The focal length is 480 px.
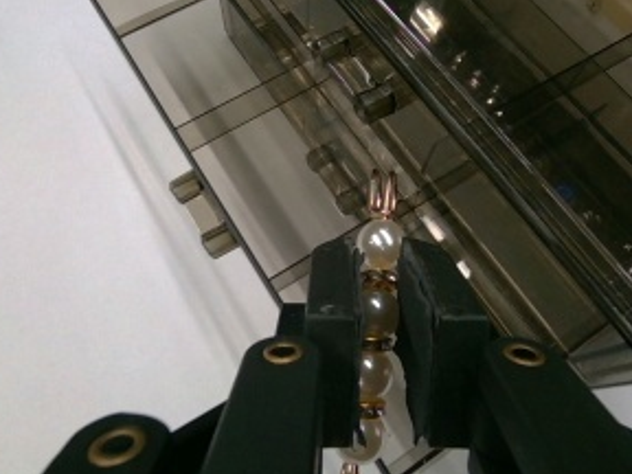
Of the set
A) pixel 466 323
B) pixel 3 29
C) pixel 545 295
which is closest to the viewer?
pixel 466 323

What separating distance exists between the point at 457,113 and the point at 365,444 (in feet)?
0.286

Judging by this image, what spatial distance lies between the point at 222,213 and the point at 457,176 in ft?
0.252

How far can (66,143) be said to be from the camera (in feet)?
0.799

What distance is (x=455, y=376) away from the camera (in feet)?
0.236

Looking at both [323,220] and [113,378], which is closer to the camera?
[113,378]

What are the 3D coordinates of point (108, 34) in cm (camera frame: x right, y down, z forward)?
(-11.7, -11.4, 27.1)

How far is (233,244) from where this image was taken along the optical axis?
0.167 meters

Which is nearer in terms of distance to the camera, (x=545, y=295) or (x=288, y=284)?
(x=545, y=295)

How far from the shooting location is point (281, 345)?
0.071 m

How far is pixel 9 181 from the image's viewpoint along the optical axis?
23.6 cm

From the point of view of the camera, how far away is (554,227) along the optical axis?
0.115 m

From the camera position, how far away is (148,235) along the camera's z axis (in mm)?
224

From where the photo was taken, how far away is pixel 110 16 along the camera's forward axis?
0.901ft

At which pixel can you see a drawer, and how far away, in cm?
(224, 143), 24.3 cm

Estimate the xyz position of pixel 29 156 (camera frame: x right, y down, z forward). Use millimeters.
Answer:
(-143, -40, 240)

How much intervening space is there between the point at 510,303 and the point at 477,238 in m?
0.025

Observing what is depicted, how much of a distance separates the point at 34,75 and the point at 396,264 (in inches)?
9.98
